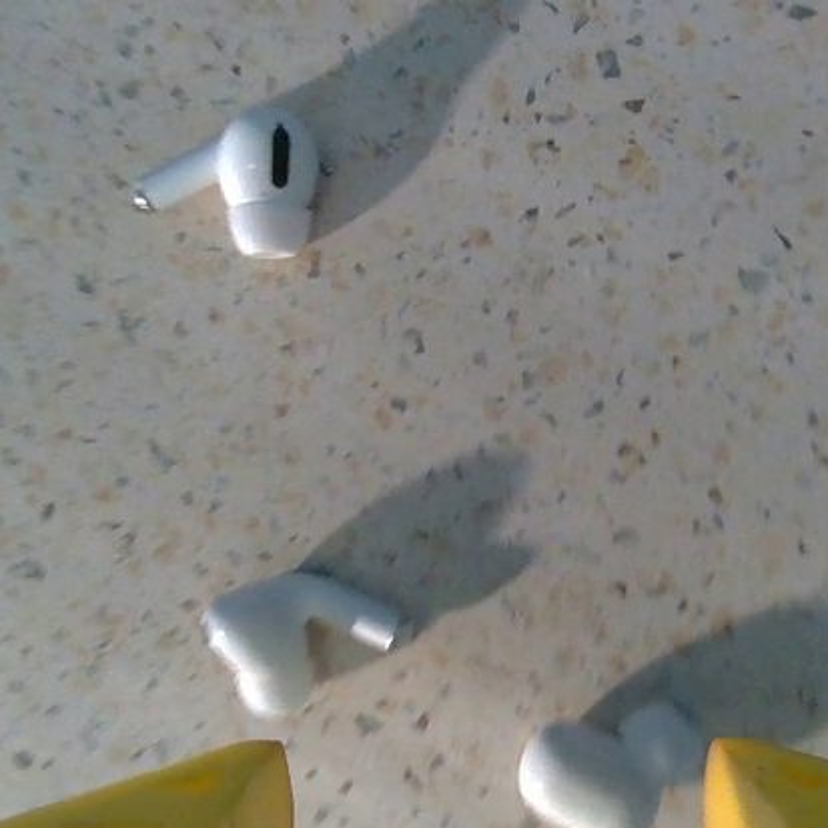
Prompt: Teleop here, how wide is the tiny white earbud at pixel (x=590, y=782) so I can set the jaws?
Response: approximately 1.0 in

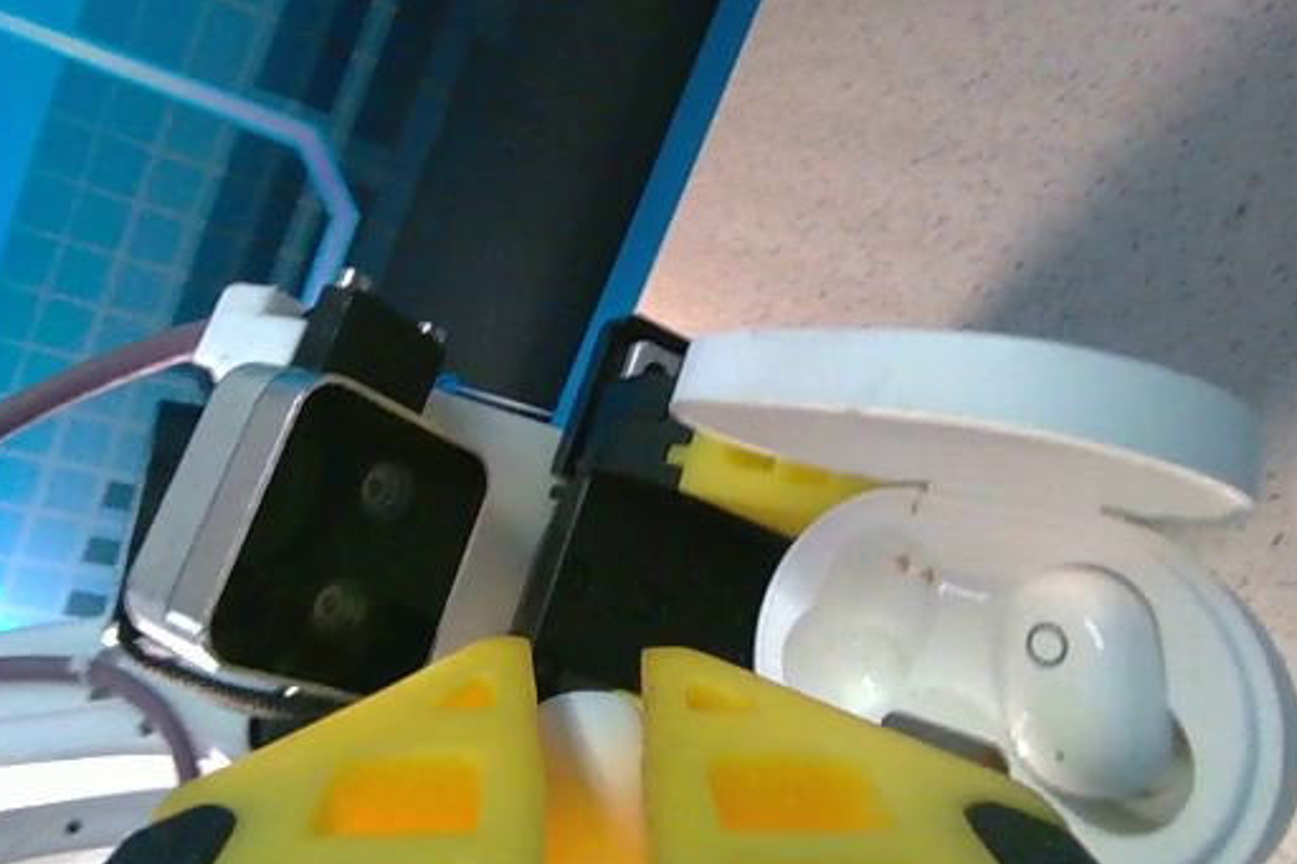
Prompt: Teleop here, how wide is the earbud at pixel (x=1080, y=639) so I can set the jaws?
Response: approximately 0.6 in

